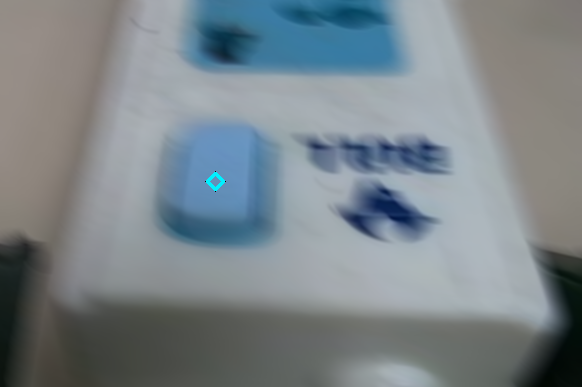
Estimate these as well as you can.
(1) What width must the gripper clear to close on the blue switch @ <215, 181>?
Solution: 1.2 centimetres
